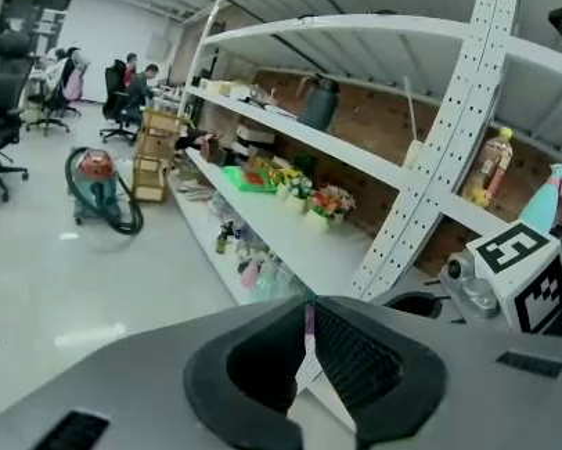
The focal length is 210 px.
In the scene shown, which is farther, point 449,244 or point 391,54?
point 449,244

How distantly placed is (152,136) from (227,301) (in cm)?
180.9

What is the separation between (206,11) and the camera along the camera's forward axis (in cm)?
272.7

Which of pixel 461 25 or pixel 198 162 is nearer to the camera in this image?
pixel 461 25

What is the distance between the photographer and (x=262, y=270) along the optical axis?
1002 mm

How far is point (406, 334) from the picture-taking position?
67 millimetres

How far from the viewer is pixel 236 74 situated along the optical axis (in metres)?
2.149

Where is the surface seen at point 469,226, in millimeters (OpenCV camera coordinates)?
(424, 17, 366)

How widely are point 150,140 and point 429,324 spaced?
2333 millimetres

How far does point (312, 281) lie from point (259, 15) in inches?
87.94

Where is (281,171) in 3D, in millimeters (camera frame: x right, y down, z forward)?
(1, -312, 1184)

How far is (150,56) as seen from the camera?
13.113 feet

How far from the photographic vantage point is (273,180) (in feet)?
4.006

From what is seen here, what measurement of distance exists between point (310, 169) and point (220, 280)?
897mm

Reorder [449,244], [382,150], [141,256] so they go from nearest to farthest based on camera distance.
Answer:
1. [449,244]
2. [382,150]
3. [141,256]

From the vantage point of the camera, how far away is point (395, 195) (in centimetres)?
107.4

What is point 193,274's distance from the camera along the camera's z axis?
1.304 metres

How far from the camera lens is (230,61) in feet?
7.304

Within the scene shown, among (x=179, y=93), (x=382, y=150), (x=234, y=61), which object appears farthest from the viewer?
(x=179, y=93)

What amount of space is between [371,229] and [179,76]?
16.477ft

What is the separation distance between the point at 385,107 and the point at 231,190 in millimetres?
1020

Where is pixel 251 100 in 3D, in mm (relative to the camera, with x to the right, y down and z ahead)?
(-155, -586, 888)
